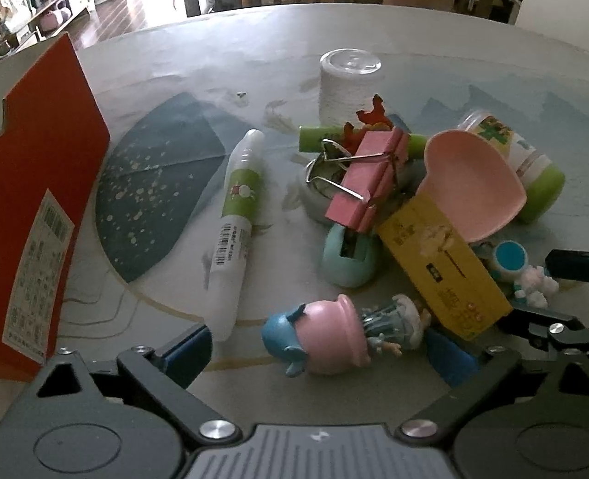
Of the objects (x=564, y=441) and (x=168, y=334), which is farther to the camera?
(x=168, y=334)

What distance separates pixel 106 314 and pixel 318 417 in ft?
0.42

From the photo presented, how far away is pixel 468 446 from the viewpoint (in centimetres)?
4.8

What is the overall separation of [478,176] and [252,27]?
33.6 centimetres

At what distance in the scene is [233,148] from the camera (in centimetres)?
24.3

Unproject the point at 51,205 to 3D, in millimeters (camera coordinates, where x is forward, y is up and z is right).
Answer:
(176, 22, -152)

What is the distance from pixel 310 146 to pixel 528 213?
0.14m

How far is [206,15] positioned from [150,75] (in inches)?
6.76

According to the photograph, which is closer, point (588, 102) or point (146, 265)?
point (146, 265)

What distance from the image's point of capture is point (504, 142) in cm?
18.3

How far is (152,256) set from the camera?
19.5 cm

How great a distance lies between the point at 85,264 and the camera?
193 millimetres

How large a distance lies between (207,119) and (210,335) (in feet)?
0.62

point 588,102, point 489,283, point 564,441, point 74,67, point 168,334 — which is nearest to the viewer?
point 564,441

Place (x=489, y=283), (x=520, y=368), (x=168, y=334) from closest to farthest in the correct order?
(x=520, y=368), (x=489, y=283), (x=168, y=334)

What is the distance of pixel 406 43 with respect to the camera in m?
0.34

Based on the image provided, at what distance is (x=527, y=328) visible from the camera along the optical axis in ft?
0.44

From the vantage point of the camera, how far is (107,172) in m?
0.24

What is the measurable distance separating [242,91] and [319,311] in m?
0.22

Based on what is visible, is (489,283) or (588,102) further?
(588,102)

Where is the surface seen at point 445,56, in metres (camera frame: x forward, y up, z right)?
(0.330, 0.212, 0.170)

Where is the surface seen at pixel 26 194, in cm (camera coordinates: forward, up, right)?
(15.0, 2.6, -15.2)

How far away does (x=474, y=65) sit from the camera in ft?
1.06
